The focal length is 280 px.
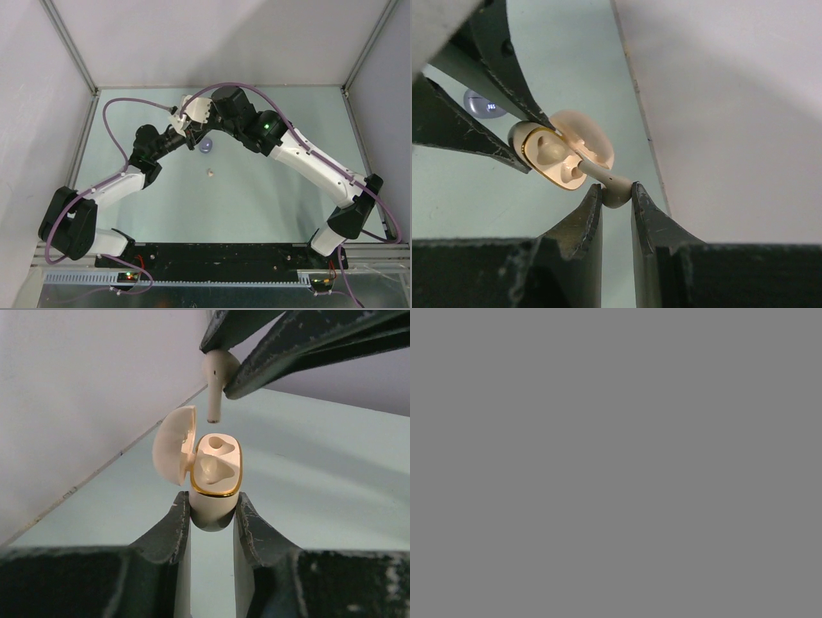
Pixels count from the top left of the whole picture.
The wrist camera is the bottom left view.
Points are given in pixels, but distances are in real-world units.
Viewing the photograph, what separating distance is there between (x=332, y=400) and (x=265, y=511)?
1.449 feet

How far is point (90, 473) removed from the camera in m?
0.61

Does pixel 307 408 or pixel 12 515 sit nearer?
pixel 12 515

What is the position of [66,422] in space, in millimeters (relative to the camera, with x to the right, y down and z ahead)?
(-260, -80, 535)

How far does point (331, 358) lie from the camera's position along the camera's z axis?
0.11 metres

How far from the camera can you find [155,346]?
651 millimetres

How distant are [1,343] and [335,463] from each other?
1.932ft

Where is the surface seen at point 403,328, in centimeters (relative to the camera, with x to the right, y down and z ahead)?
(6.1, -4.1, 8.0)

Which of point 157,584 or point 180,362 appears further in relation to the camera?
point 180,362

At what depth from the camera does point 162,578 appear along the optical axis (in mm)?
65

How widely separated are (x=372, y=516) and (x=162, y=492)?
1.194 feet

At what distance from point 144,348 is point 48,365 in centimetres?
21.8

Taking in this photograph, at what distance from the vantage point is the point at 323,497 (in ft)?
1.52

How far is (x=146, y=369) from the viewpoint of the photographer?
0.65m

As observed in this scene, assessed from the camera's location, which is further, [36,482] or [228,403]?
[228,403]

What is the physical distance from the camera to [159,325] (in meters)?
0.64

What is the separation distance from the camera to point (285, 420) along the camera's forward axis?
64.5 cm
